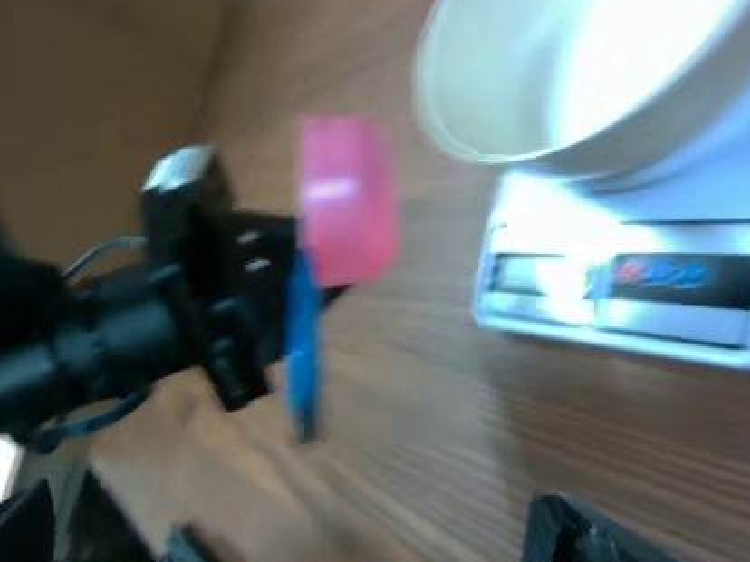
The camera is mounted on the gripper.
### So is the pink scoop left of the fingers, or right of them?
Right

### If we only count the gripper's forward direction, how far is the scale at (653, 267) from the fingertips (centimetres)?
Around 18.7cm

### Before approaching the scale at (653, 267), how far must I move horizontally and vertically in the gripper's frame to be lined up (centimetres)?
16.6cm to the right and 2.7cm down

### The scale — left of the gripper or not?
No

